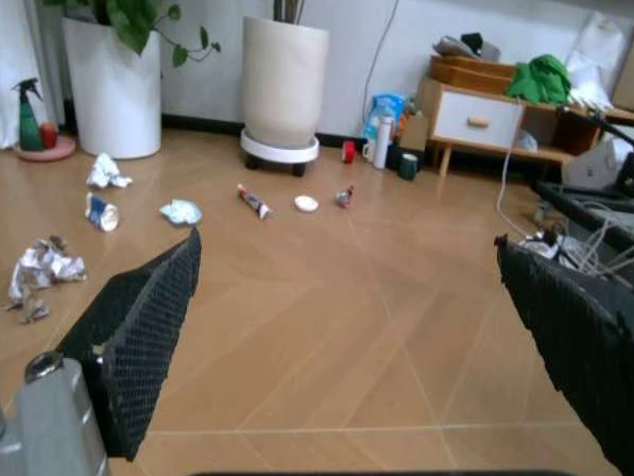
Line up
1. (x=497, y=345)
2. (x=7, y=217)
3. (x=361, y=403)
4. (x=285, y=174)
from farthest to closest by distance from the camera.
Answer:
1. (x=285, y=174)
2. (x=7, y=217)
3. (x=497, y=345)
4. (x=361, y=403)

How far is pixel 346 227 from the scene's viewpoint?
1.33m

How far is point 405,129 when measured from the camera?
1.94 metres

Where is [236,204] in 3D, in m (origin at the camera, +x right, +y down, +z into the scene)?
(-0.320, -0.100, 1.361)

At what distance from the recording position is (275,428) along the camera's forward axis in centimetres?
64.4

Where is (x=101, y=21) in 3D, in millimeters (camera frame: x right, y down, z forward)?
(-916, -689, 1434)

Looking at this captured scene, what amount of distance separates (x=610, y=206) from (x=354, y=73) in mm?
1368

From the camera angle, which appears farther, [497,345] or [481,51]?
[481,51]

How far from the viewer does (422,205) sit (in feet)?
5.36

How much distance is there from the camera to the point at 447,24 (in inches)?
80.39

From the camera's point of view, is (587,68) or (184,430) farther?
(587,68)

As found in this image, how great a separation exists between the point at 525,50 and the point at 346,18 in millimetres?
1139

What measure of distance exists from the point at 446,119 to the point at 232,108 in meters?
1.23

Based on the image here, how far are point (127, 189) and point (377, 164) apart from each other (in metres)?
1.28

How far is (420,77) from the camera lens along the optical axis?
2123mm

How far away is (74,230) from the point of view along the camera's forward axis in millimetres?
1048

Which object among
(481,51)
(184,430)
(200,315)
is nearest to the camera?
(184,430)

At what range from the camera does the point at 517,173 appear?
2356 millimetres

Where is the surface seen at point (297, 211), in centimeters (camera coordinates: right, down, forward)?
(-7.7, -7.9, 138.3)

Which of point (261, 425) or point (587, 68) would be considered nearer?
point (261, 425)

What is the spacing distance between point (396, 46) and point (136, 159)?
1.51 meters

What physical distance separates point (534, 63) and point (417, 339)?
173.3 cm

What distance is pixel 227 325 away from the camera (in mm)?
834
